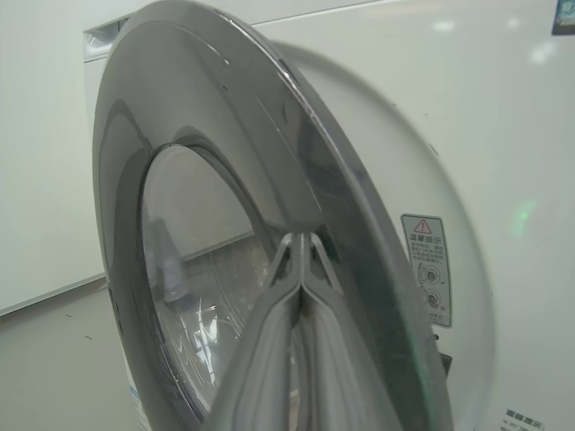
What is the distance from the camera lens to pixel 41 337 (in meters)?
0.755

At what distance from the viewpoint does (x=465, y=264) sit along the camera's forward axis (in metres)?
0.153

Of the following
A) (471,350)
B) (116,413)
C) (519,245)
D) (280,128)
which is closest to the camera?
(280,128)

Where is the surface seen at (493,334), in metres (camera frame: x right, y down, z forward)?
(0.103, 0.059, 0.144)

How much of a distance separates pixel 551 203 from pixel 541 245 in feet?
0.062

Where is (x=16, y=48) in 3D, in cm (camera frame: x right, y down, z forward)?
(-59.5, -36.6, 61.6)

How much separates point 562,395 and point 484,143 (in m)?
0.125

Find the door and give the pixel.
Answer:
(195,102)

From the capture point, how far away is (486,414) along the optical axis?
155 mm

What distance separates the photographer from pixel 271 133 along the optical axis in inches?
4.06

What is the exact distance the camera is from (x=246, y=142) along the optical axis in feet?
0.379

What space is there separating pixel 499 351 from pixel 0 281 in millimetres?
1119

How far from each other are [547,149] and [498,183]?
2.2 centimetres

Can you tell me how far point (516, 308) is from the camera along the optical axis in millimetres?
137

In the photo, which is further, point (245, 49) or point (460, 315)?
point (460, 315)

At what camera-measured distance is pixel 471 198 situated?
14.0cm

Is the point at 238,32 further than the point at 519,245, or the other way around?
the point at 519,245

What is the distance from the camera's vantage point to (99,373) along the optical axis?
0.676 metres
